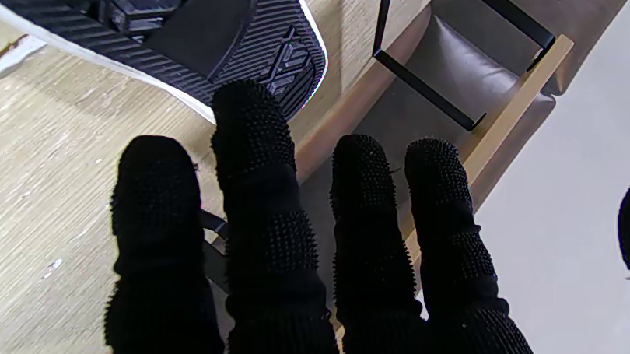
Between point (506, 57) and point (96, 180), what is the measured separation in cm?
49.5

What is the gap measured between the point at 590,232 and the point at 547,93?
183mm

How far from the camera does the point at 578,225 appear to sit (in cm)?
49.0

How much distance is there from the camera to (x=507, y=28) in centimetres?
53.9

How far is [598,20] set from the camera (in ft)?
1.750

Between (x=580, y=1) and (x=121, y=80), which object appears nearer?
(x=121, y=80)

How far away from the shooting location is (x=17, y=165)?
0.193 m

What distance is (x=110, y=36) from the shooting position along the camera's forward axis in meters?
0.108

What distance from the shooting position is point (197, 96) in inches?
6.03

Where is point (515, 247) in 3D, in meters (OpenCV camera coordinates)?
(0.243, 0.085, 0.492)

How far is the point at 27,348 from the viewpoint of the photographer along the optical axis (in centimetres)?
32.1

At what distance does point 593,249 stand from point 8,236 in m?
0.554

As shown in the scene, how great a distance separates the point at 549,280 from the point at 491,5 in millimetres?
343

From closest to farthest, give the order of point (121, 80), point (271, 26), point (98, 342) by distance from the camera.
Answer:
point (271, 26)
point (121, 80)
point (98, 342)

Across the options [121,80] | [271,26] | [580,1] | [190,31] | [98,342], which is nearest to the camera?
[190,31]

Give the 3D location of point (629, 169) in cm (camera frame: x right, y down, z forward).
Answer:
(40.0, -0.8, 49.5)

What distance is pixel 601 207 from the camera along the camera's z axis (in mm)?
491

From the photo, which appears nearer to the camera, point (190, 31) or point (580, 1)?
point (190, 31)

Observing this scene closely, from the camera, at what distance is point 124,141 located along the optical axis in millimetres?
242

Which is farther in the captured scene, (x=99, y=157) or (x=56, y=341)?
(x=56, y=341)

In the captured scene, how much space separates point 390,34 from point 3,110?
1.399 ft

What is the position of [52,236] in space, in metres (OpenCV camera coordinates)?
(-0.142, 0.032, 0.252)

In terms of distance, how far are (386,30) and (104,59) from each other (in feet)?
1.371
